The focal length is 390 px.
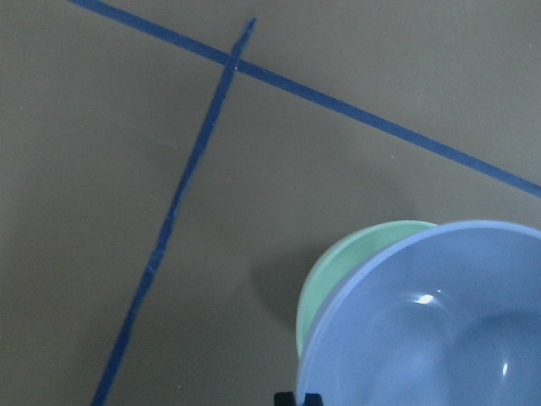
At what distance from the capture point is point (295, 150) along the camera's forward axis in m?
0.322

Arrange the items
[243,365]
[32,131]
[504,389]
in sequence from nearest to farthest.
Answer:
[504,389], [32,131], [243,365]

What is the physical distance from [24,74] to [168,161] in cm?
12.3

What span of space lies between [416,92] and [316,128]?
0.092 meters

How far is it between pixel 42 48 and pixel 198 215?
0.170 metres

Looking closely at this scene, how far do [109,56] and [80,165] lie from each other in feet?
0.282

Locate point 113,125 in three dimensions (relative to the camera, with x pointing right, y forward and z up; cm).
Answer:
(-12.1, 30.2, 6.1)

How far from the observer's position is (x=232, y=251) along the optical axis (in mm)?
320

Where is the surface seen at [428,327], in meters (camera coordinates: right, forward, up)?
(0.085, 0.210, -0.066)

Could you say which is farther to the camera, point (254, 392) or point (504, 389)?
point (254, 392)

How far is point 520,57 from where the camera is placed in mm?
344

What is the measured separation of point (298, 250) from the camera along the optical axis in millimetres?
327

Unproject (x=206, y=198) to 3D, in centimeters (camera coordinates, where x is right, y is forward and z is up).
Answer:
(-5.1, 31.5, 0.5)

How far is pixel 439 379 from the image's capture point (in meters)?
0.206

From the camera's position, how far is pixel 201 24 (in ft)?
1.004

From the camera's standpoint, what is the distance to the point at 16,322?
299 millimetres

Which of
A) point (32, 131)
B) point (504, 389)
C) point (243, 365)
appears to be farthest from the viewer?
point (243, 365)

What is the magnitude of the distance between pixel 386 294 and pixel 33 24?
0.311 metres

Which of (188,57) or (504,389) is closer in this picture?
(504,389)

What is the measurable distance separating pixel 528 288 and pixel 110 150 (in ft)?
0.938

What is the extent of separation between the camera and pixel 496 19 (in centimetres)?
34.0

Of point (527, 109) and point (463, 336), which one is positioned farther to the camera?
point (527, 109)

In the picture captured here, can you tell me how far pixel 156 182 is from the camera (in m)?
0.308
